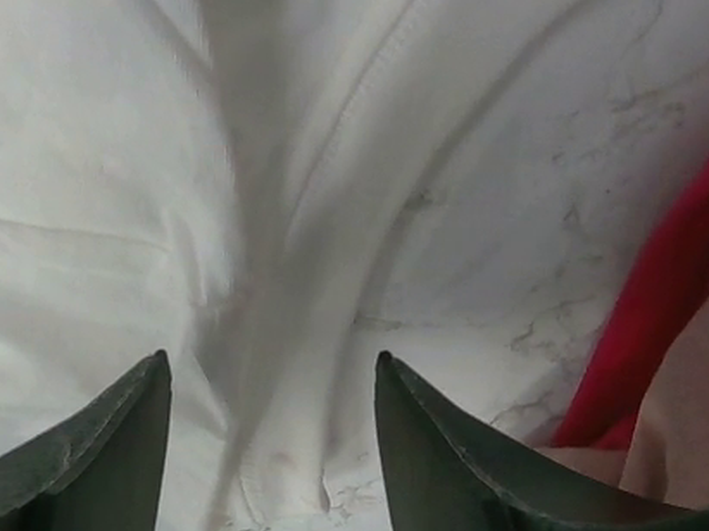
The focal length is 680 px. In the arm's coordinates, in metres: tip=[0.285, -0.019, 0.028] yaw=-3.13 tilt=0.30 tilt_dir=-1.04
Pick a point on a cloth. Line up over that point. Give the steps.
Cloth: at (706, 387)
Spot straight below the gripper: (284, 322)
Error right in the picture ≈ 0.079 m
Error up in the picture ≈ 0.020 m (as if seen from straight overhead; perspective puts the point's pixel below the landing spot)
Picture right, in the arm's axes = (cos(yaw), sin(yaw)) = (cos(-3.13), sin(-3.13)) = (-1.000, -0.012)
Picture up, in the arm's axes = (-sin(yaw), cos(yaw)) = (0.012, -1.000)
Move = error right × picture right + error up × picture up = 0.079 × (-1.000, -0.012) + 0.020 × (0.012, -1.000) = (-0.079, -0.021) m
Goal = tip + move = (0.285, -0.019) + (-0.079, -0.021) = (0.206, -0.040) m
Distance to move = √((-0.079)² + (-0.021)²) = 0.082 m
Already lined up (within 0.02 m)? 0.082 ≥ 0.02, so no
